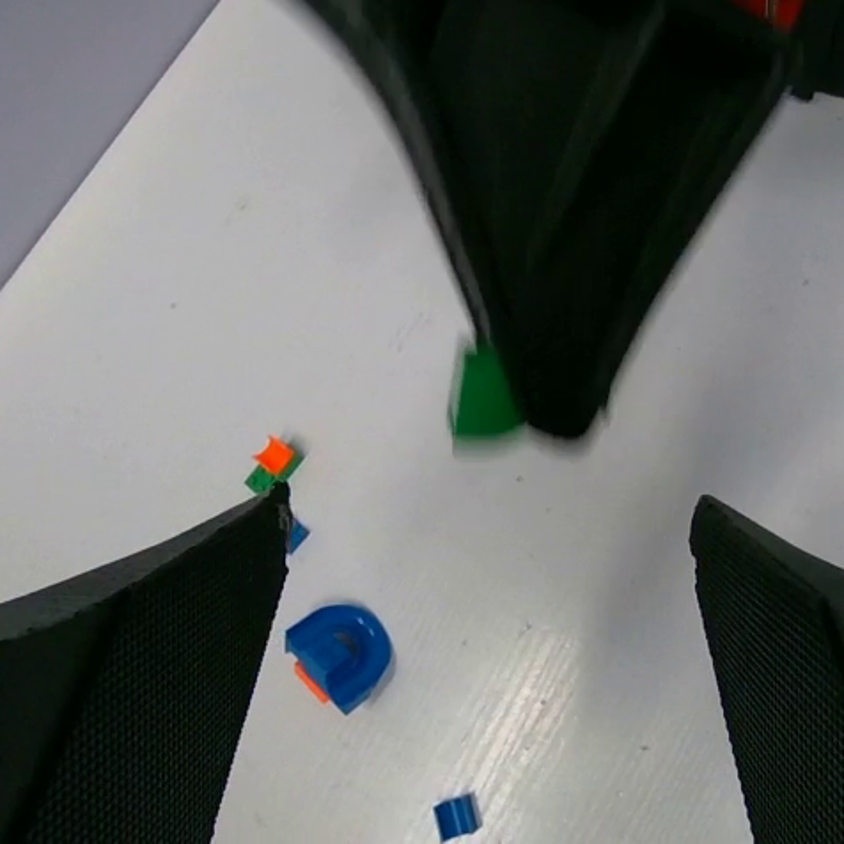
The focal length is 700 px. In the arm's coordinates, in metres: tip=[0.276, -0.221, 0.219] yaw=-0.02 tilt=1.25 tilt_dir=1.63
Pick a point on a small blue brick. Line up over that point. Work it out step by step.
Small blue brick: pixel (456, 816)
Where the gripper would land: (608, 604)
Offset right in the picture ≈ -0.074 m
Offset up in the picture ≈ -0.097 m
Picture right, in the arm's axes = (cos(yaw), sin(yaw)) = (cos(-0.02), sin(-0.02)) = (1.000, -0.020)
Picture up, in the arm's axes = (-sin(yaw), cos(yaw)) = (0.020, 1.000)
Move = offset right * picture right + offset up * picture up = -0.074 * (1.000, -0.020) + (-0.097) * (0.020, 1.000) = (-0.076, -0.096) m
New position = tip + move = (0.276, -0.221) + (-0.076, -0.096) = (0.200, -0.317) m
Distance to move = sqrt((-0.076)^2 + (-0.096)^2) = 0.122 m
Lined up already (within 0.02 m)? 0.122 >= 0.02, so no
